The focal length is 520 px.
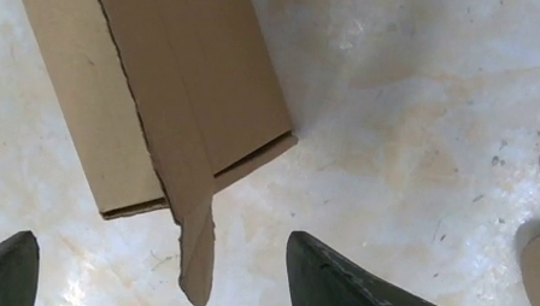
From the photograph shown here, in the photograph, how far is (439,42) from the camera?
9.29 inches

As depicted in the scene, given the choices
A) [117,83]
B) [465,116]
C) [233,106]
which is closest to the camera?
[117,83]

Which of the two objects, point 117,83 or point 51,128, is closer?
point 117,83

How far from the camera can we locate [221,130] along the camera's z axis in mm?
194

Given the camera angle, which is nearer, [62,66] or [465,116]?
[62,66]

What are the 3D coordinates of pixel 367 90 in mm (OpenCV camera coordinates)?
(42, -28, 248)

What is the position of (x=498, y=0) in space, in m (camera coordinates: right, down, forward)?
(0.089, -0.060, 0.227)

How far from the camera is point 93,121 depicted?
18.4cm

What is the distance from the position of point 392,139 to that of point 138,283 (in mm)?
171

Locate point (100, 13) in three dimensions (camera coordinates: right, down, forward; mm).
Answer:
(-53, -44, 159)

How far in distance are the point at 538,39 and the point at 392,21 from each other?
55mm

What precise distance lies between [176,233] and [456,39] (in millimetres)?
171

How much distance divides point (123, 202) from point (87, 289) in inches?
6.48

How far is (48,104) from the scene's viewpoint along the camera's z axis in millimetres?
302

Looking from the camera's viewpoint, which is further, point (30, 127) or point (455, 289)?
point (30, 127)

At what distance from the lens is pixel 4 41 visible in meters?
0.302

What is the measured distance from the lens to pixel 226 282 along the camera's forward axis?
0.292 meters

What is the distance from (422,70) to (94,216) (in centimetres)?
20.1

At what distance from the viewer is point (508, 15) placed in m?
0.227

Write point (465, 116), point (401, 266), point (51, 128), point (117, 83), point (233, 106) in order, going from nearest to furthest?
point (117, 83) → point (233, 106) → point (465, 116) → point (401, 266) → point (51, 128)

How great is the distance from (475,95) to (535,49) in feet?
0.088

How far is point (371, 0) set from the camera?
240mm

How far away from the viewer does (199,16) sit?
0.657 feet
